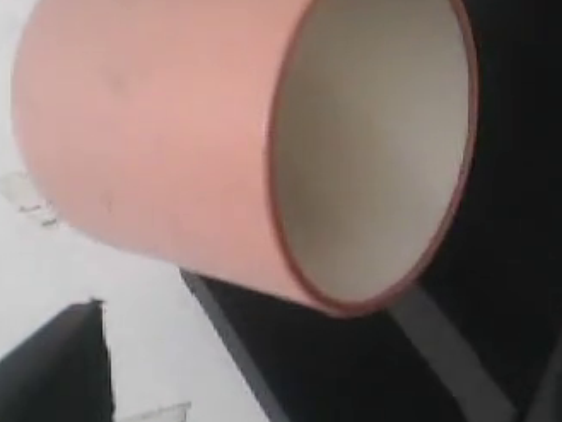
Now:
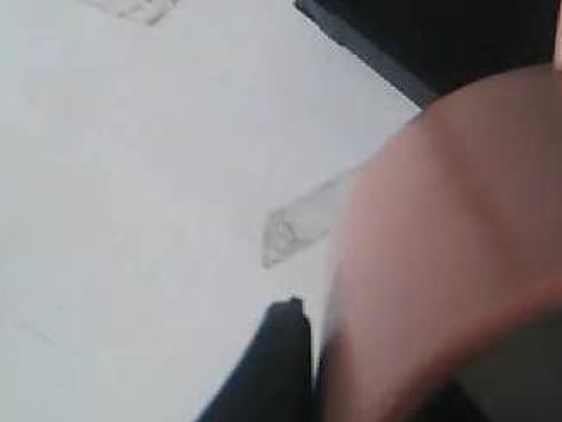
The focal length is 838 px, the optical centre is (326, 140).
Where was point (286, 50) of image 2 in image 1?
[154, 276]
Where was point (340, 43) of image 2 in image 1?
[199, 284]
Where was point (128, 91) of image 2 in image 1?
[12, 274]
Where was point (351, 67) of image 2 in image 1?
[202, 306]
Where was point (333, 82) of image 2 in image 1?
[184, 315]
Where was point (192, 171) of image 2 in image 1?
hidden
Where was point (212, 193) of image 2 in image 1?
hidden
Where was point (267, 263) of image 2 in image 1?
out of view
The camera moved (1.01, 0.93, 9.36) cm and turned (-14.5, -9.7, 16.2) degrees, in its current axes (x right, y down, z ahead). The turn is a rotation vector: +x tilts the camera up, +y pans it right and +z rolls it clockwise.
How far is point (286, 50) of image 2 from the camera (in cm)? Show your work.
Same point in image 1: (154, 276)
Lens distortion: small
Corrected for the turn = (154, 276) rotated by (14.5, 9.7, -16.2) degrees = (312, 86)
Shift in y = 86 - 50 = 36 px
Pixels from centre = 86 - 140 = -54 px
Depth = (focal length * move down - pixels from centre * move ahead) / shift = (838 * 0.93 - (-54) * 9.36) / 36 = (779.34 - (-505.44)) / 36 = 1284.78 / 36 = 35.7 cm
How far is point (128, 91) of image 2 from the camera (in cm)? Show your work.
Same point in image 1: (12, 274)
Lens distortion: small
Corrected for the turn = (12, 274) rotated by (14.5, 9.7, -16.2) degrees = (186, 120)
Shift in x = 186 - 128 = 58 px
Pixels from centre = 186 - 326 = -140 px
Depth = (focal length * move right - pixels from centre * move ahead) / shift = (838 * 1.01 - (-140) * 9.36) / 58 = (846.38 - (-1310.4)) / 58 = 2156.78 / 58 = 37.2 cm
